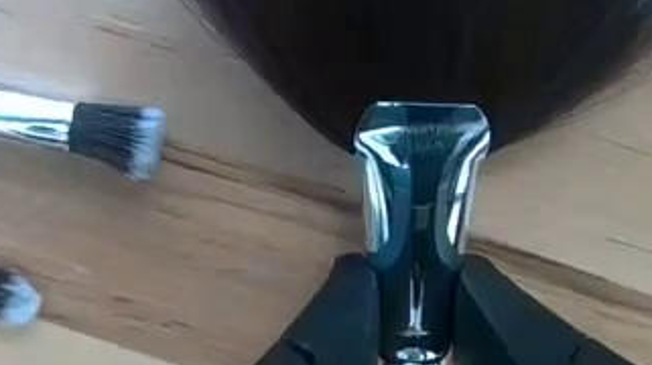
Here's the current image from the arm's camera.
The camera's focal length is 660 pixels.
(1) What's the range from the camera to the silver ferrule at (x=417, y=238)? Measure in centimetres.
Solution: ~9.0cm.
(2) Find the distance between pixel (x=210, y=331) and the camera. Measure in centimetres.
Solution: ~10.1cm.
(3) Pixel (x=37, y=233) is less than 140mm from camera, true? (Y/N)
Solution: Y.
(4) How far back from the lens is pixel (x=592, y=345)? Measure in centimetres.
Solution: ~7.3cm.
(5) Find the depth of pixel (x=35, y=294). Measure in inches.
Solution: ~3.9in.
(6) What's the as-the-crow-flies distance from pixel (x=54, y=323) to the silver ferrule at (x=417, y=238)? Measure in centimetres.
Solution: ~5.6cm.
